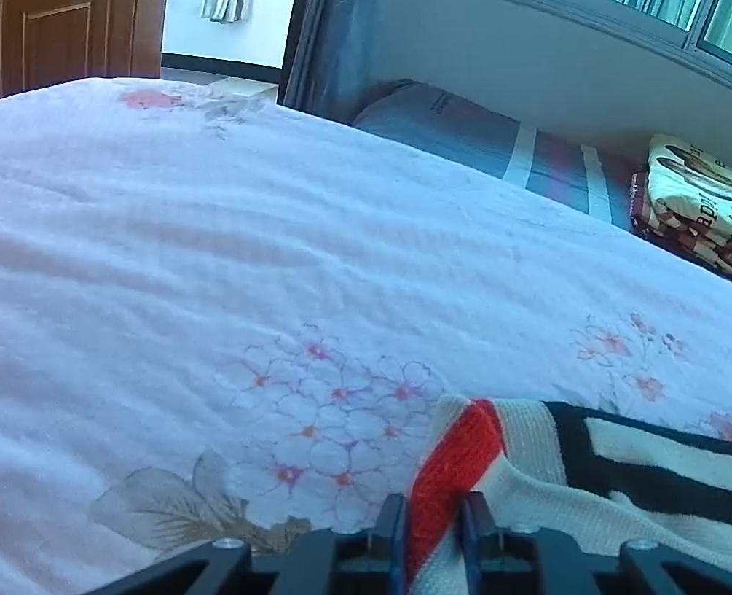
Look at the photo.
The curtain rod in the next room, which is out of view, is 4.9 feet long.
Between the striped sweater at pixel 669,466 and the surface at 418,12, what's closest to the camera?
the striped sweater at pixel 669,466
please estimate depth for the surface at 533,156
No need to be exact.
about 135 centimetres
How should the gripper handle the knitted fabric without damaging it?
Pinch it gently and lift slowly.
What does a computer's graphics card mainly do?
It mainly processes and produces the images shown on the screen.
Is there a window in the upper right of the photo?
Yes, part of a window can be seen there.
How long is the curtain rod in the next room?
The curtain rod is 4.9 feet long.
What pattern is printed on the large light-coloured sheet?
It has a pattern of flowers and leaves.
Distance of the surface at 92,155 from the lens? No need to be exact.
about 31 centimetres
